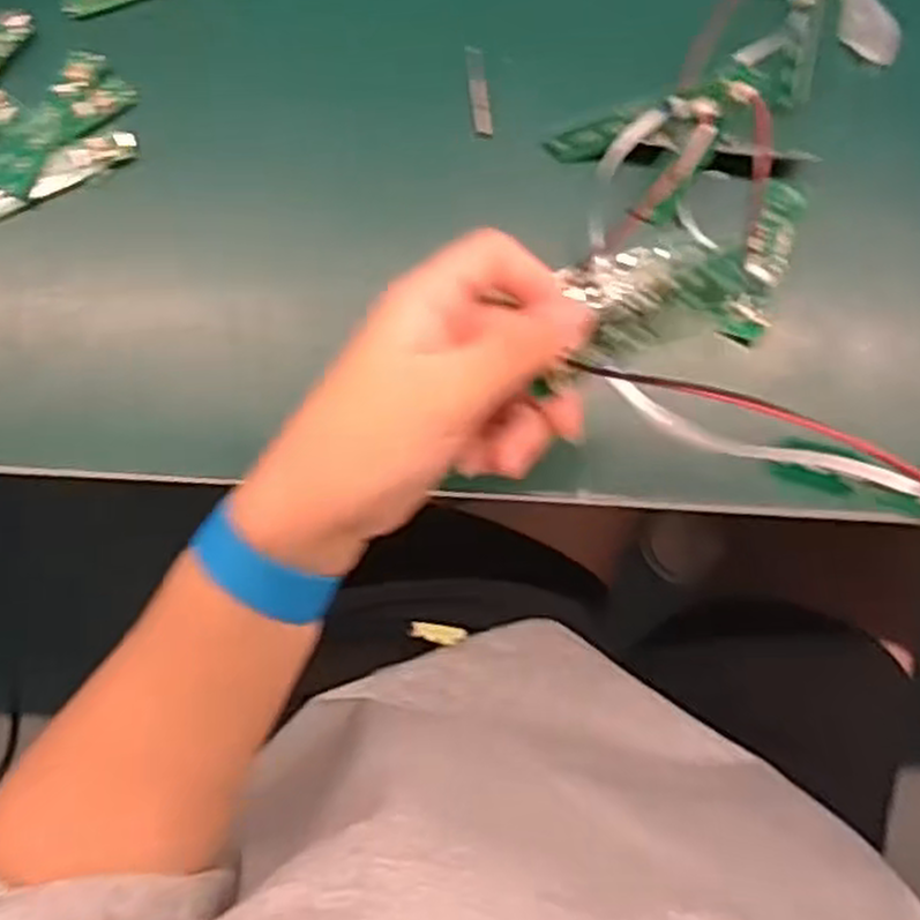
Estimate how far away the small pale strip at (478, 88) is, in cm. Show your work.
Endpoints: (472, 48), (484, 138)
True span ≈ 4.7 cm
Apparent span = √((484 - 472)² + (138 - 48)²) = 91 px
Focal length ≈ 890 px
Distance from the camera = focal length · true span / apparent span = 890 · 4.7 / 91 = 46.0 cm
